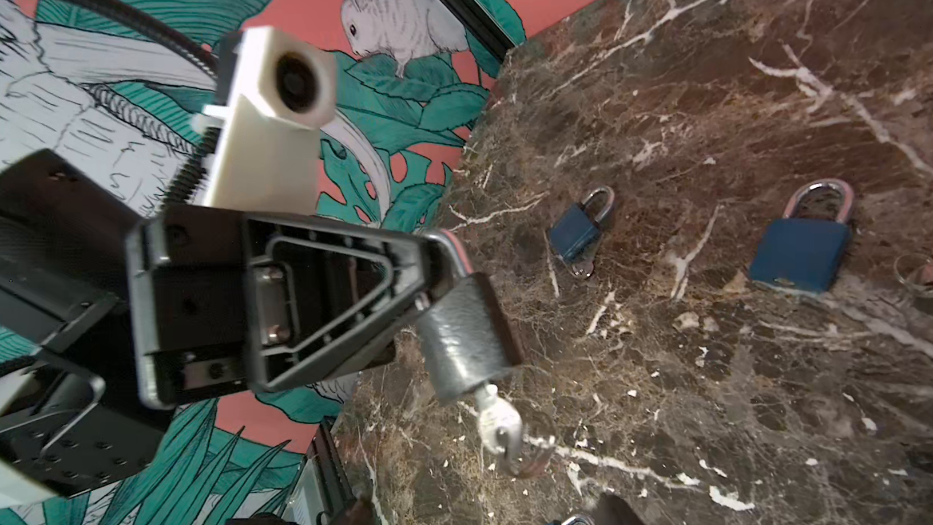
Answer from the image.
For a grab at the centre of this view, which way would the grab be too far relative to the small key @ 932,272, left or right?
=> left
Scanning the gripper right-to-left across the camera view, does it line up with the small key @ 932,272 after or before crossing where it is now?
=> before
